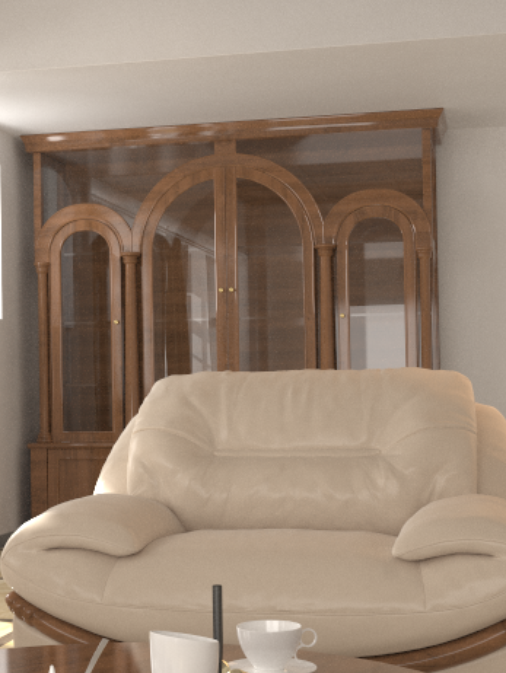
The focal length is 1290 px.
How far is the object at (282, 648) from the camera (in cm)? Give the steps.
Opposite edges: (237, 637), (317, 637)
Actual size ~ 12.7 cm
Apparent size = 317 - 237 = 80 px
Distance from the camera = focal length * actual size / apparent size = 1290 * 12.7 / 80 = 204.8 cm
